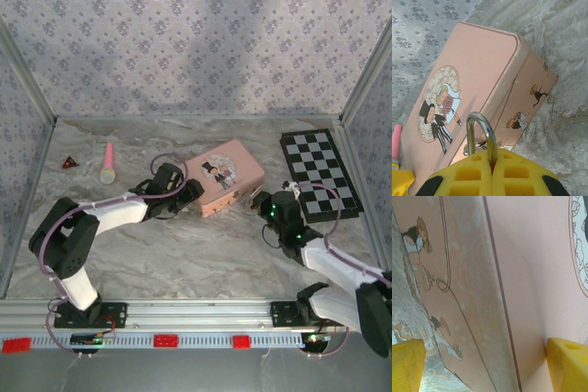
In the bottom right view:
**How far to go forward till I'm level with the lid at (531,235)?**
About 0.009m.

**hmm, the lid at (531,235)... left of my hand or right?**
Right, as far as I can tell.

